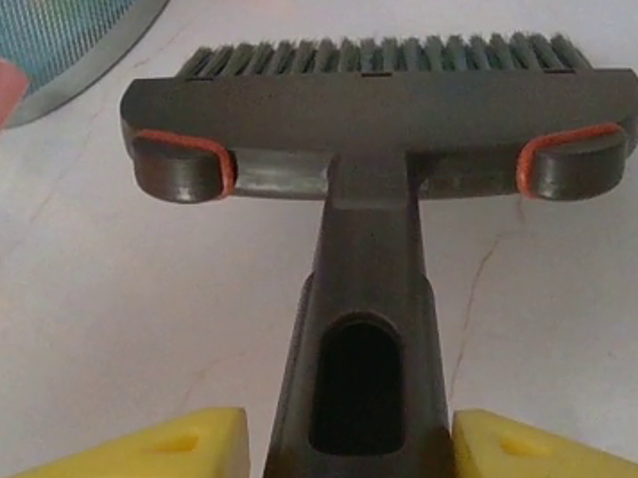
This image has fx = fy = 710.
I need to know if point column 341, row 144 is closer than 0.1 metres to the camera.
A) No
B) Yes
A) No
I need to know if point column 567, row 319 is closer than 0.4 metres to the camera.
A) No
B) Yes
B) Yes
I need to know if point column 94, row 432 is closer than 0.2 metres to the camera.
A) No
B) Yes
A) No
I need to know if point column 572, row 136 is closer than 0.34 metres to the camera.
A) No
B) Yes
B) Yes
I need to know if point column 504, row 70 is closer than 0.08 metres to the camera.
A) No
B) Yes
A) No
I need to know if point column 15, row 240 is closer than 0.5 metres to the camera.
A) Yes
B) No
A) Yes
